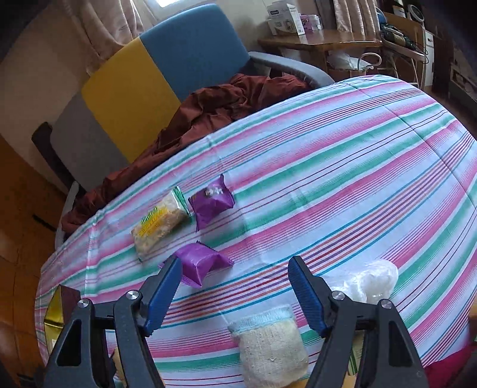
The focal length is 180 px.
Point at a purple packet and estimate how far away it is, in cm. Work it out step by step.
Position in the image: (212, 200)
Edge pixels: (200, 190), (217, 214)
Span in the image = √((217 - 200)² + (214 - 190)²) = 29 px
Physical span ≈ 3.5 cm
Depth = focal length × physical span / span in the image = 180 × 3.5 / 29 = 21.7 cm
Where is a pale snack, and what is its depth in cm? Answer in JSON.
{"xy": [171, 209], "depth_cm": 23.4}
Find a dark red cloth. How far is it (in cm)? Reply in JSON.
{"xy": [209, 109], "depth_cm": 43.5}
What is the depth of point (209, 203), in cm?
20.2
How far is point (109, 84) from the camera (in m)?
0.52
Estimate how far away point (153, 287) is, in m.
0.08
